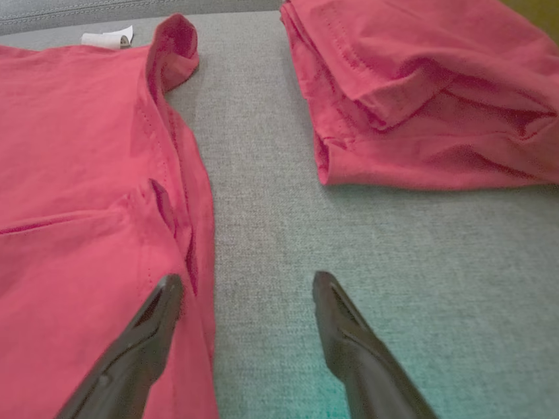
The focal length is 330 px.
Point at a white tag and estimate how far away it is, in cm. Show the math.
Position in the image: (107, 38)
Edges: (81, 44), (133, 36)
Span in the image = sqrt((133 - 81)**2 + (44 - 36)**2) = 53 px
Real span ~ 3.6 cm
Depth = focal length * real span / span in the image = 330 * 3.6 / 53 = 22.4 cm
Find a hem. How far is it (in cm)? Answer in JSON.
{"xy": [426, 177], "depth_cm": 14.3}
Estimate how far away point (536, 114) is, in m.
0.124
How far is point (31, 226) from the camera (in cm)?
12.9
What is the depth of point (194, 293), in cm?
11.8
